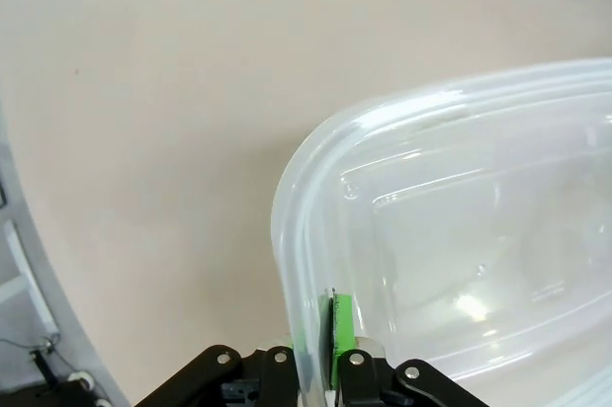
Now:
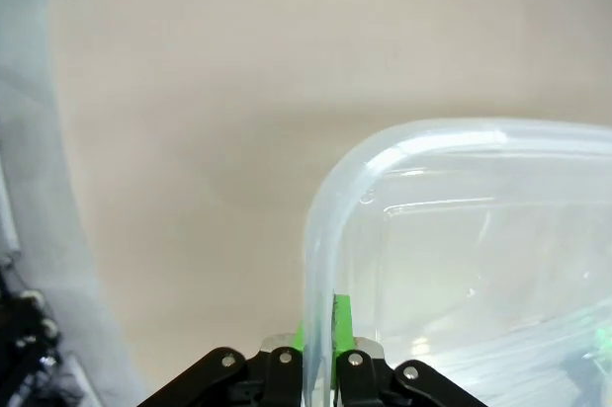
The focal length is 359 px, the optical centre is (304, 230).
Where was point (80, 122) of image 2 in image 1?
[41, 165]
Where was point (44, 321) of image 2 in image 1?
[99, 402]
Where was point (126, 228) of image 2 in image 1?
[131, 305]
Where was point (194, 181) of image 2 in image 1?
[216, 215]
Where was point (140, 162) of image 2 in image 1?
[130, 203]
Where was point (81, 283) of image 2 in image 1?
hidden
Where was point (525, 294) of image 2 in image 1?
out of view
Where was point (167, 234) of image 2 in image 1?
[193, 305]
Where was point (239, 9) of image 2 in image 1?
out of view
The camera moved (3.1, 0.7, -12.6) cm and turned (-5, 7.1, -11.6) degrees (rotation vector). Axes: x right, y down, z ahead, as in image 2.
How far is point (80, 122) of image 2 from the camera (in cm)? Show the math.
Same point in image 1: (41, 165)
Lens distortion: too large to triangulate
Estimated depth ≈ 29.2 cm
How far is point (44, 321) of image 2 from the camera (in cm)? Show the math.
Same point in image 1: (99, 402)
Lens distortion: too large to triangulate
Estimated depth ≈ 115.9 cm
